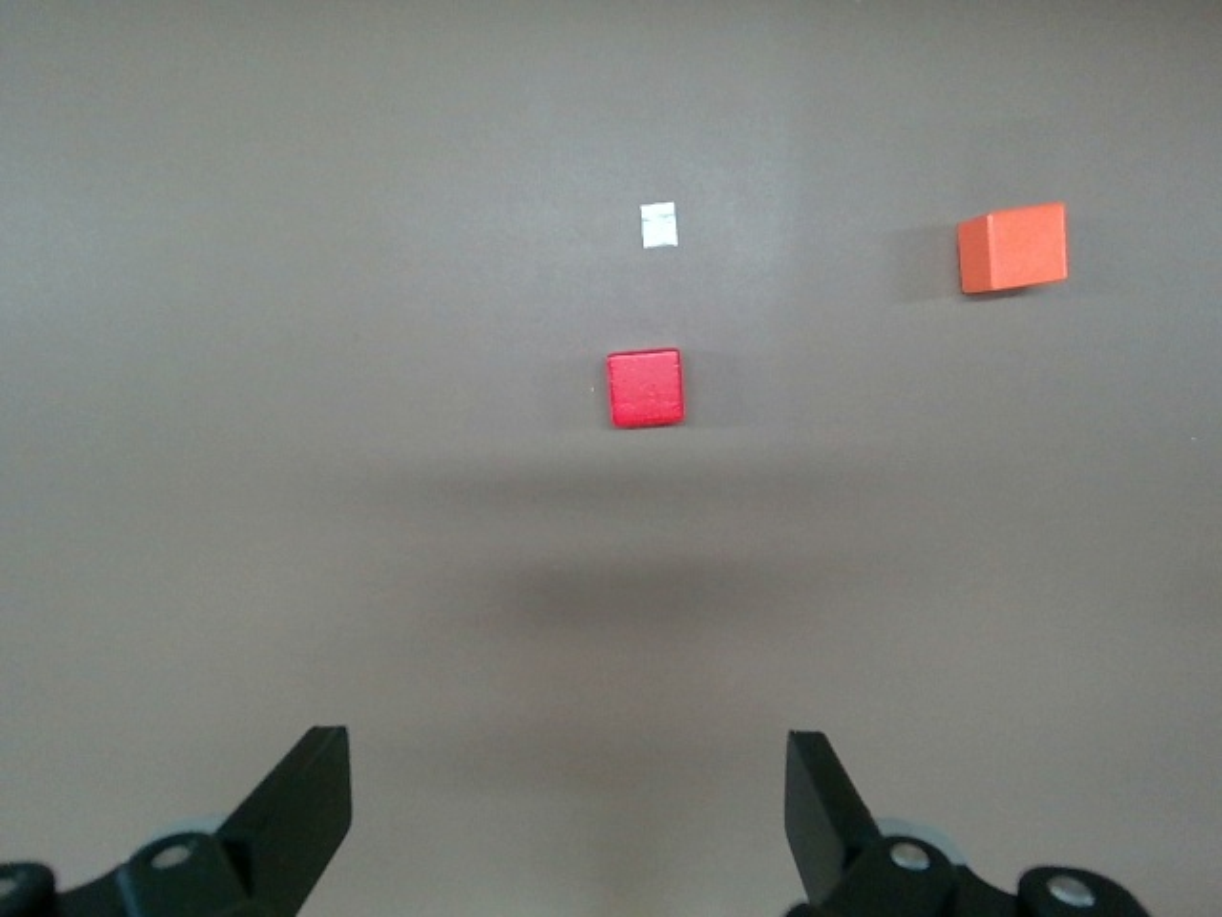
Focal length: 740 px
Measured side to side, is the red block located at (642, 377) larger than 4 inches?
A) Yes B) No
B)
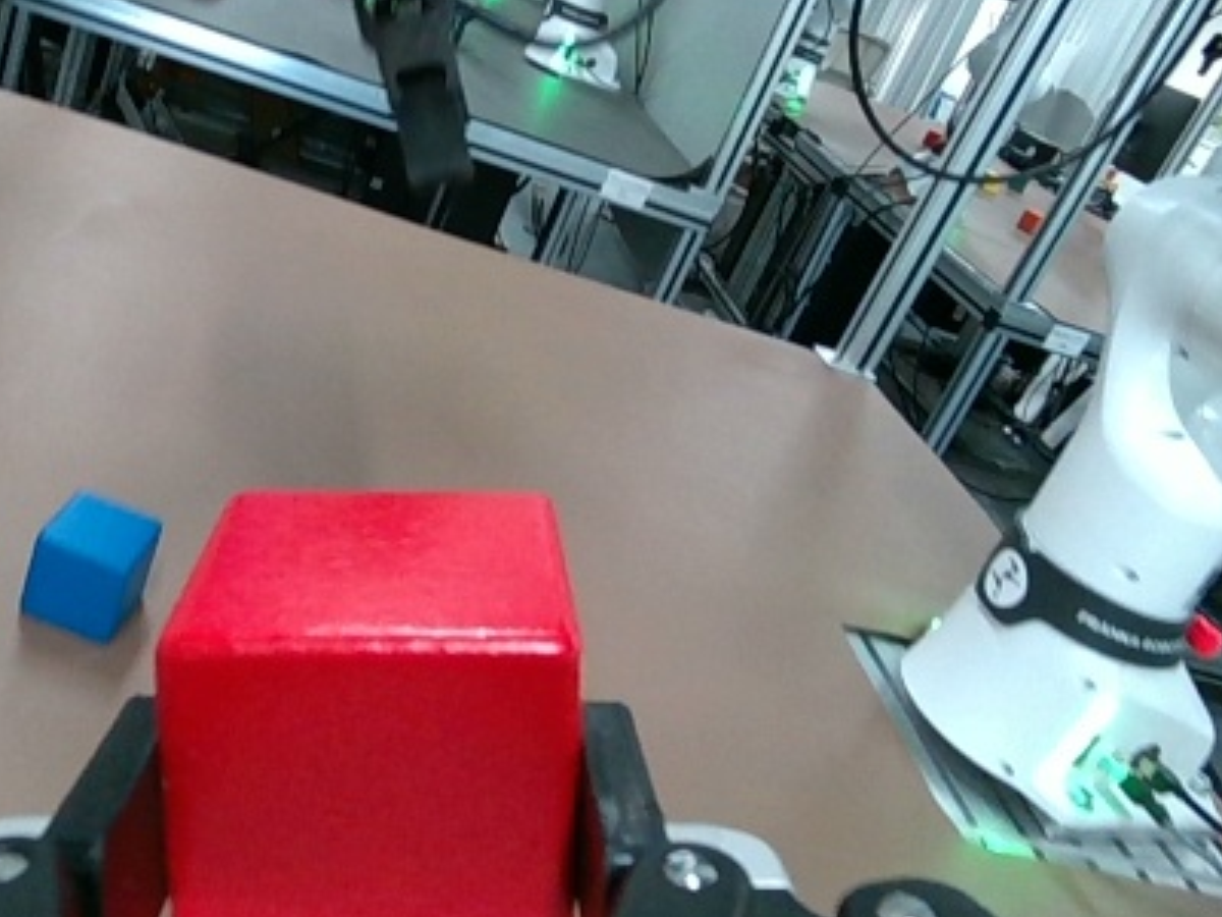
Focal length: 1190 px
Measured side to side, is the blue block located at (96, 548) larger than 3 inches?
A) No B) Yes
A)
